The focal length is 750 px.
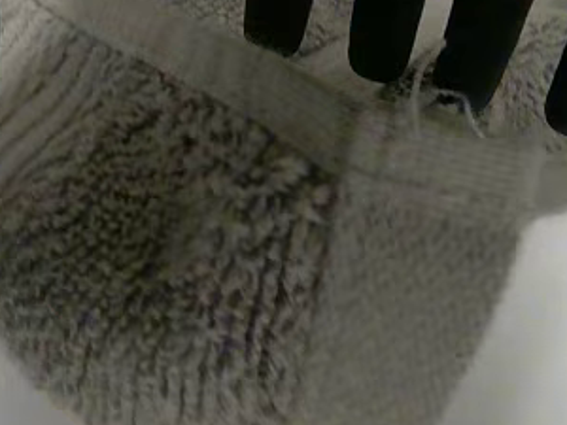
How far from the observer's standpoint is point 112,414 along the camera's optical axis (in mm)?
145

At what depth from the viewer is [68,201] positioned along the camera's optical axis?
150 mm

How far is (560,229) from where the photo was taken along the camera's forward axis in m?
0.209

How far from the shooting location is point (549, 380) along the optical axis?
18.3 cm

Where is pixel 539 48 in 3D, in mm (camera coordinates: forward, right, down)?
(239, 80, -51)

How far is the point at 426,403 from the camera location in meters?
0.167

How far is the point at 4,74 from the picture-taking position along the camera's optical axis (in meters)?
0.162

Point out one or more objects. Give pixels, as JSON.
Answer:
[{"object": "grey towel", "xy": [180, 269]}]

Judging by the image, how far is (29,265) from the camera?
14.4cm

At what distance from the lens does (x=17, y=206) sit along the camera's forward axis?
0.147 meters

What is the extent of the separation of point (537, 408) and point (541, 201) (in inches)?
2.45

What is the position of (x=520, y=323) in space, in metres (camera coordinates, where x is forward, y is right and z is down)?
(0.189, 0.060, 0.029)
